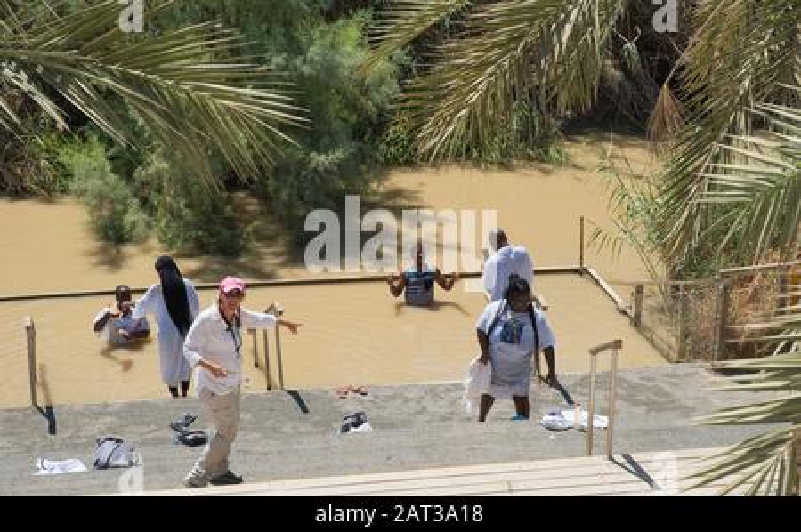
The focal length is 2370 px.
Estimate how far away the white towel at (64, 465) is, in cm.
1317.0
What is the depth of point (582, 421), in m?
14.49
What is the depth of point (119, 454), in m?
13.38
